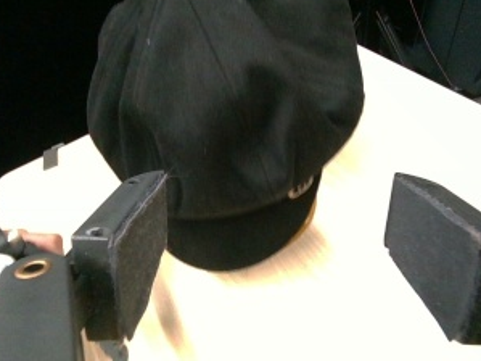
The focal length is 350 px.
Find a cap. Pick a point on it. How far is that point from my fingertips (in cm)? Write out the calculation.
Where the fingertips would meet: at (269, 194), depth: about 11.2 cm
Cap: at (224, 95), depth: about 19.5 cm
Ahead = object depth - fingertip depth = 19.5 - 11.2 = 8.3 cm
Right of the fingertips: about -1.9 cm
Down from the fingertips: about -4.9 cm
Straight-line distance = sqrt(ahead^2 + right^2 + down^2) = sqrt(8.3^2 + (-1.9)^2 + (-4.9)^2) = 9.8 cm
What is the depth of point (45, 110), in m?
1.122
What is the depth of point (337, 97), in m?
0.225
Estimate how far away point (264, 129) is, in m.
0.207
